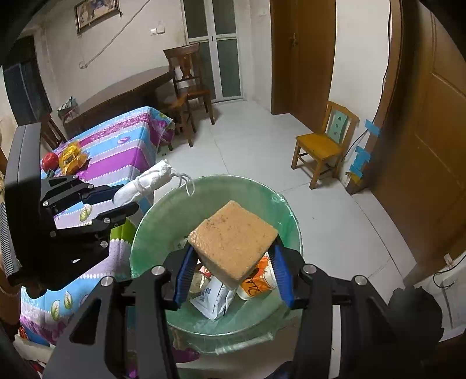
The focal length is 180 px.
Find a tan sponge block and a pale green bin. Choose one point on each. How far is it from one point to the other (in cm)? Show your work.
Tan sponge block: at (230, 241), depth ~ 10.1 cm
Pale green bin: at (250, 323), depth ~ 15.3 cm
Offset in the image plane ~ 11.1 cm
Depth offset = 15.3 - 10.1 = 5.2 cm
Straight-line distance = sqrt(offset in the image plane**2 + depth offset**2) = sqrt(11.1**2 + 5.2**2) = 12.3 cm
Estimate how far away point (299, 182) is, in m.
1.131
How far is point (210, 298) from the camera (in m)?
0.256
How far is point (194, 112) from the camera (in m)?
2.003
